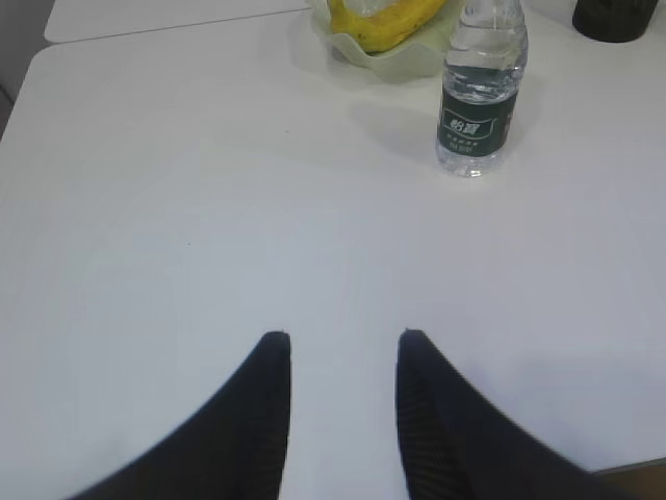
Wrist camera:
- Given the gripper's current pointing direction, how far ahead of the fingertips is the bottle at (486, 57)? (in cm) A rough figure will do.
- 29 cm
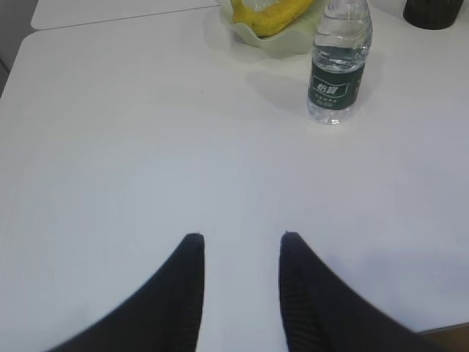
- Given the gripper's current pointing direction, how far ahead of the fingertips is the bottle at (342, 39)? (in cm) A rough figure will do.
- 29 cm
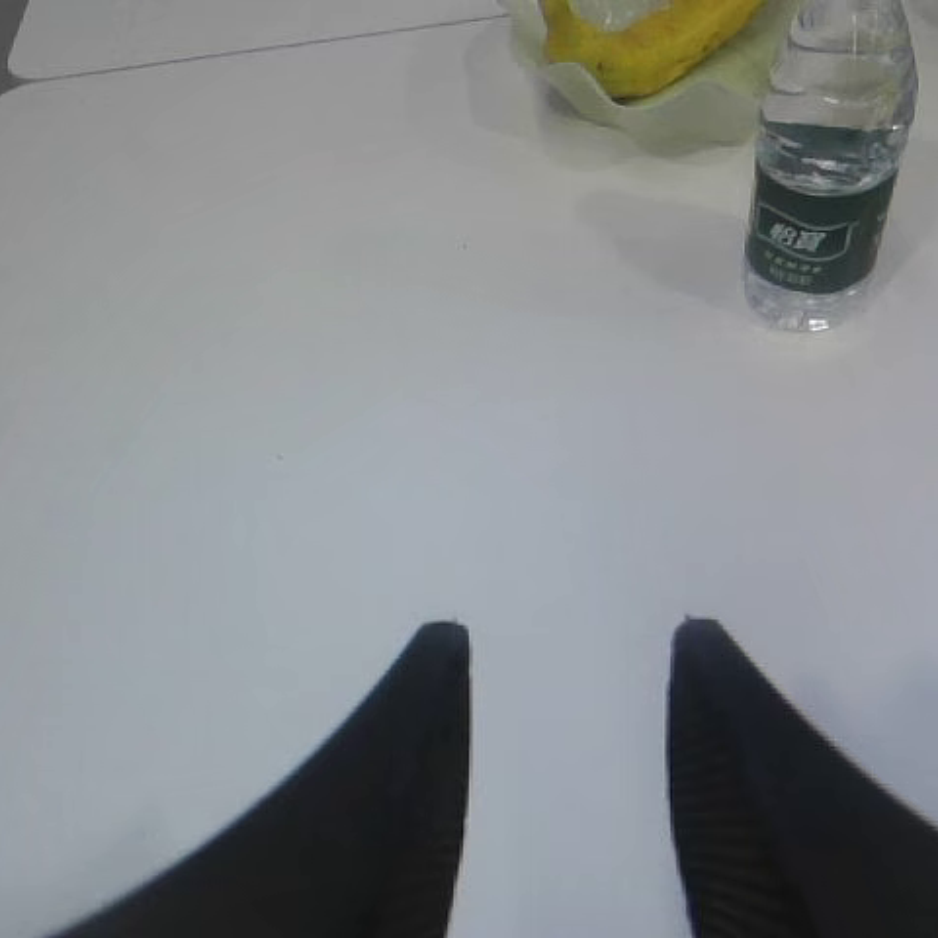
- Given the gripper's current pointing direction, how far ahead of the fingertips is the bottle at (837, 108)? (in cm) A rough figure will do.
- 29 cm
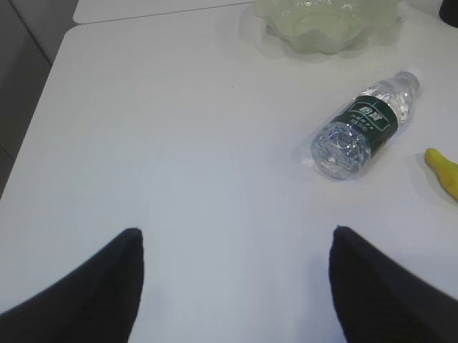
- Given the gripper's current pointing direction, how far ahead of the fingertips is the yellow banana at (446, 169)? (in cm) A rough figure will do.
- 24 cm
